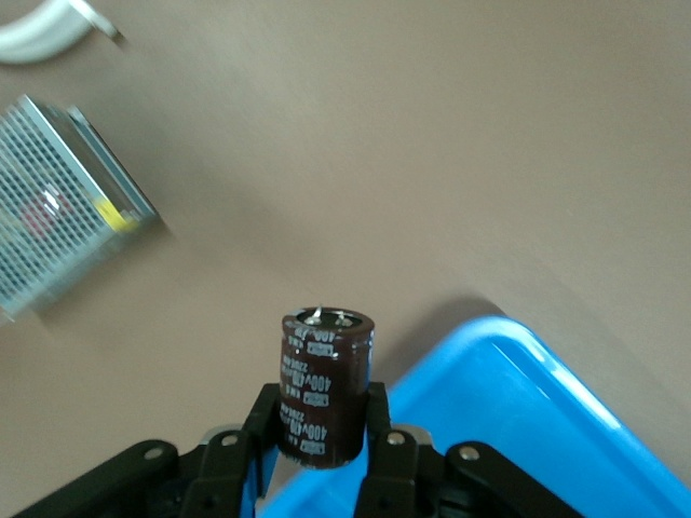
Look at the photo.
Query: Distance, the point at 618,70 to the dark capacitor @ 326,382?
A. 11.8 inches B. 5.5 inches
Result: A
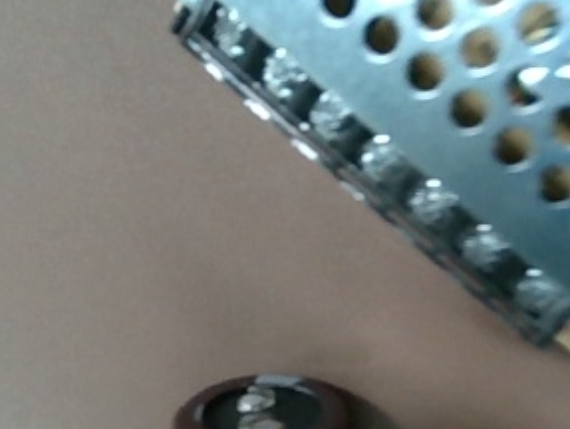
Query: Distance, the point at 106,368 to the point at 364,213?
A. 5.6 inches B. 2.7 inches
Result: B
